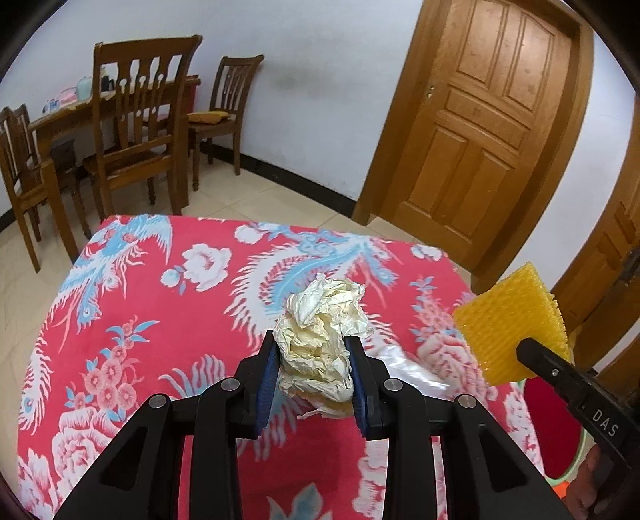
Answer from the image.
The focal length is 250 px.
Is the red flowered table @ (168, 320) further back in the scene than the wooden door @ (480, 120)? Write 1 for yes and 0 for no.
0
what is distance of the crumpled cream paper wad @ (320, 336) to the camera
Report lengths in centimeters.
Around 10.5 centimeters
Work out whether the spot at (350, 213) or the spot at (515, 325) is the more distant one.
The spot at (350, 213)
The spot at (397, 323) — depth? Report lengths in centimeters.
Around 26.2 centimeters
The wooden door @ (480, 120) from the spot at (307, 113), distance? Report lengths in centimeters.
Around 104.2 centimeters
